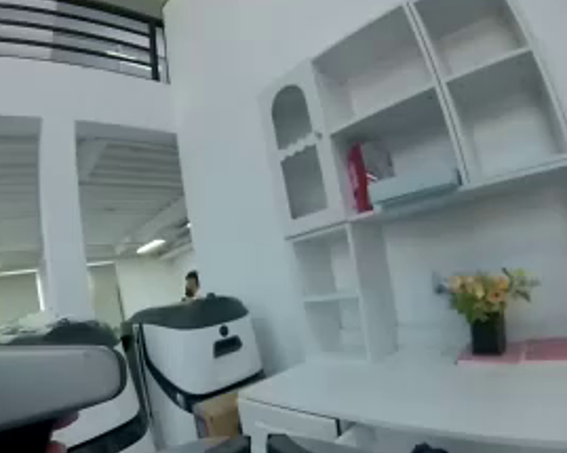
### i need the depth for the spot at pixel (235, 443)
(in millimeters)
89mm

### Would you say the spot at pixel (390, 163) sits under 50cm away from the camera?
no

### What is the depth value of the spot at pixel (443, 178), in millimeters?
790mm

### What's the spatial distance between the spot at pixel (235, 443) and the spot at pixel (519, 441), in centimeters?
60.9cm

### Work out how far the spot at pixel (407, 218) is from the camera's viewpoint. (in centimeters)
114.6cm

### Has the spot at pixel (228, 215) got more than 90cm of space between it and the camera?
yes

